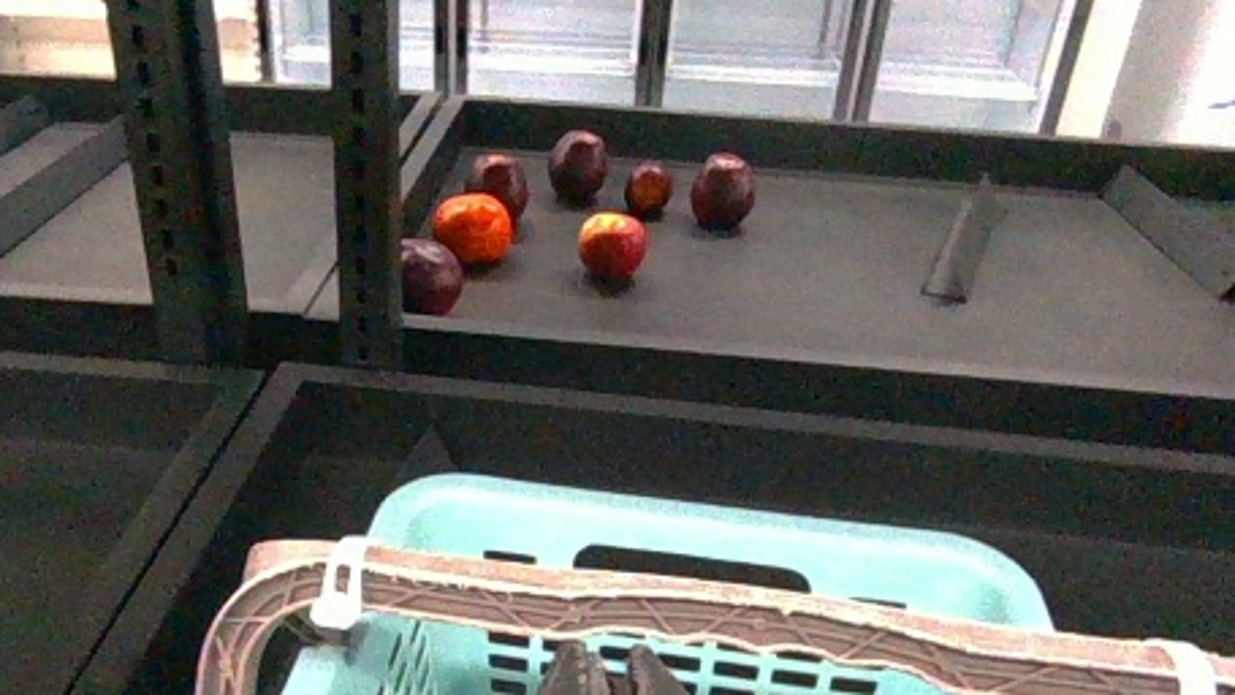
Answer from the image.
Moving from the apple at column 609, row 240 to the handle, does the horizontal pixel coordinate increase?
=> yes
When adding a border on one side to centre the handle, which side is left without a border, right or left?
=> left
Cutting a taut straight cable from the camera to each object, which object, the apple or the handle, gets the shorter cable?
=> the handle
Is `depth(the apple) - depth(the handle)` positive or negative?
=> positive
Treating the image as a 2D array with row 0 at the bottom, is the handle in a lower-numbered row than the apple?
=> yes
